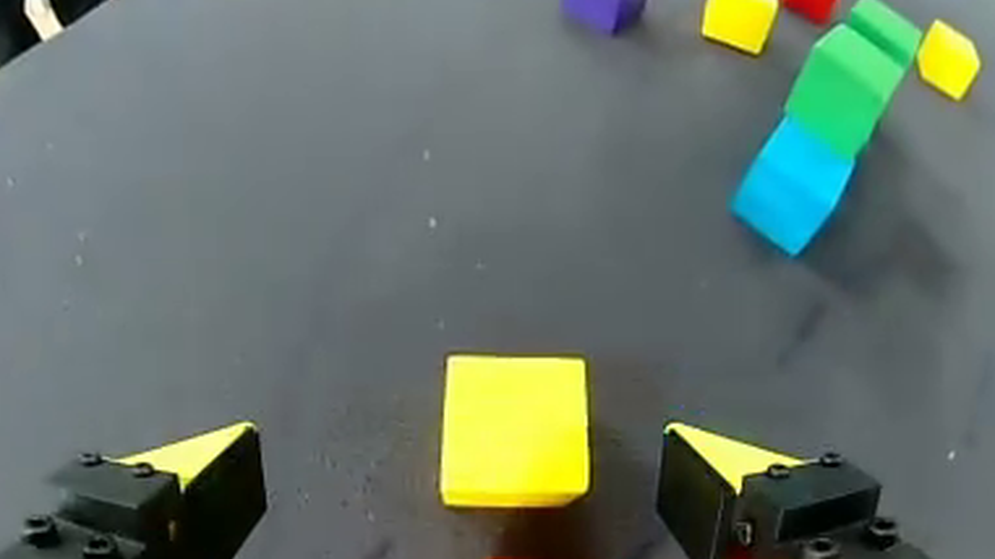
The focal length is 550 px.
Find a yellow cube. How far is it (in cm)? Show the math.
Position in the image: (513, 414)
Endpoints: (445, 431), (586, 431)
Size in the image = 586 - 445 = 141 px
Physical size: about 2.9 cm
Distance = focal length * physical size / size in the image = 550 * 2.9 / 141 = 11.3 cm
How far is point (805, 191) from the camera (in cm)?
15.3
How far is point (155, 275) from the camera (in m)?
0.16
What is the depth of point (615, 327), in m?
0.15
